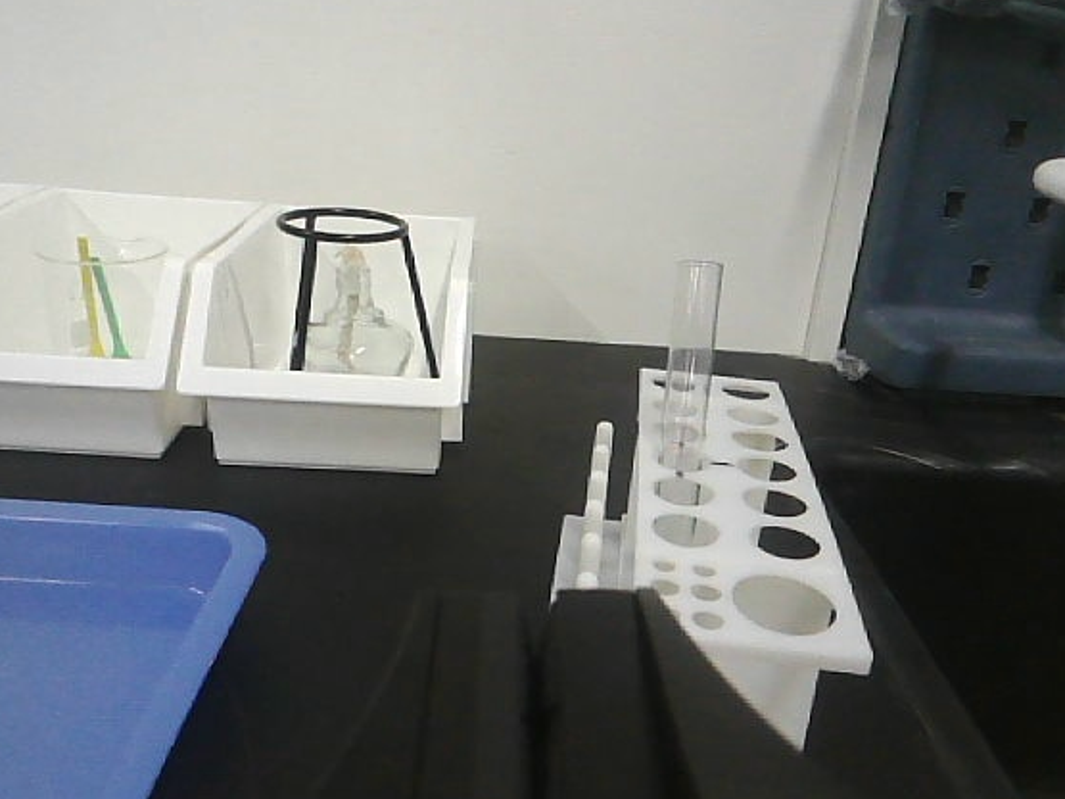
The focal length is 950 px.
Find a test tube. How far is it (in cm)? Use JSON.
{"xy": [699, 277], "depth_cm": 38.3}
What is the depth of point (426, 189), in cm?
77.9
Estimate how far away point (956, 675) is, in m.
0.693
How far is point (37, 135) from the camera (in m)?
0.759
